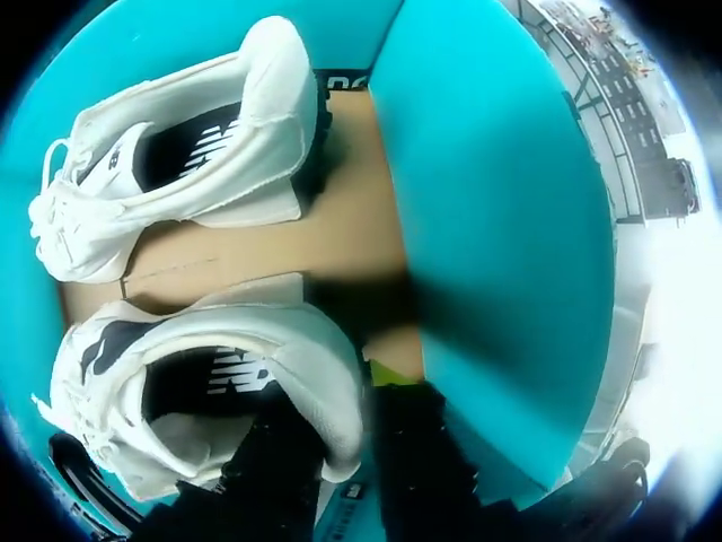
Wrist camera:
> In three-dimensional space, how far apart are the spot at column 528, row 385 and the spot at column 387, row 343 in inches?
4.8
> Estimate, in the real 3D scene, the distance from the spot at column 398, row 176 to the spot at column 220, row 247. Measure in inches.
5.6
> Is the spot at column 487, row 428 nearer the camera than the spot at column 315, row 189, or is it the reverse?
spot at column 487, row 428
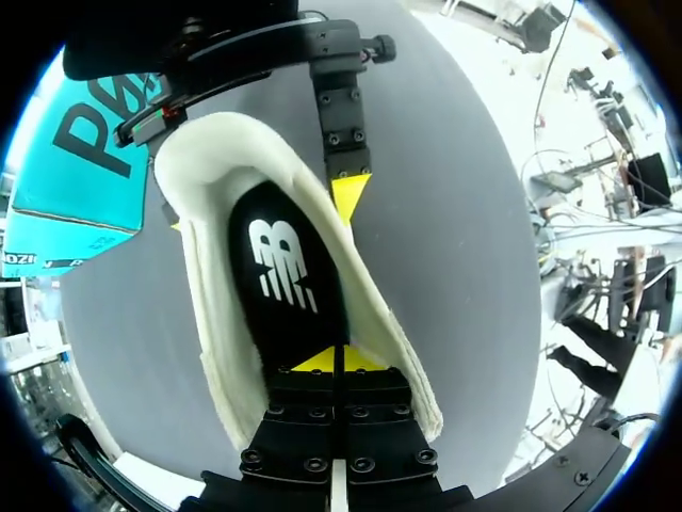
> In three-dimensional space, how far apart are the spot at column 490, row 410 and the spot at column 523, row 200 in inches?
9.4
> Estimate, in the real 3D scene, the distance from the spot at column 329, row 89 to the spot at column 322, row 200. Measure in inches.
2.1
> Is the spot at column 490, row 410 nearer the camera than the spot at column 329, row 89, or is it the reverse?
spot at column 329, row 89
